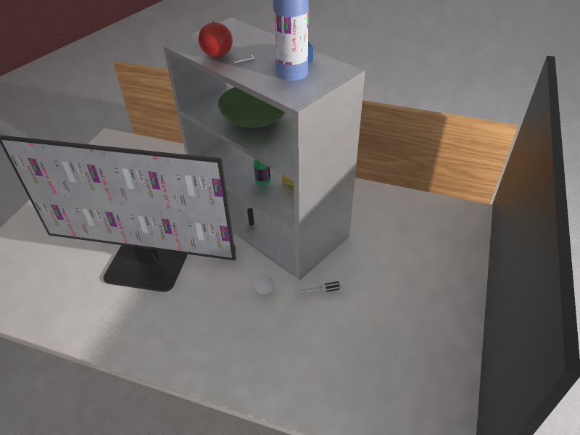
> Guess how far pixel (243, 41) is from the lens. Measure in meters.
1.31 metres
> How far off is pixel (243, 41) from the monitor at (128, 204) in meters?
0.53 metres
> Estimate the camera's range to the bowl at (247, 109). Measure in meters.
1.41 metres
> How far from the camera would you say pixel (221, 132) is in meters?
1.34 metres
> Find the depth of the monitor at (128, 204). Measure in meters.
1.33 metres
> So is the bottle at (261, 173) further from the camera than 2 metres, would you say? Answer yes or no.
no
